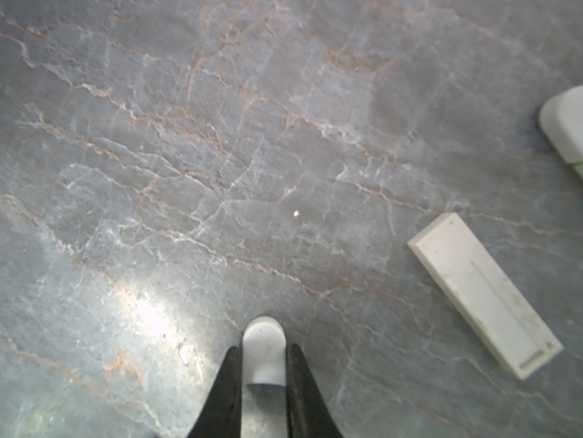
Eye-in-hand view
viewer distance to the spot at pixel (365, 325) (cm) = 10
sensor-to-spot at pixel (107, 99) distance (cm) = 10
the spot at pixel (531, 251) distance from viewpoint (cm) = 10
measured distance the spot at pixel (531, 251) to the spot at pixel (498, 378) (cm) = 5
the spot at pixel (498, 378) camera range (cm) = 10
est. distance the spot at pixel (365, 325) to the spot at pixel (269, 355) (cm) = 4
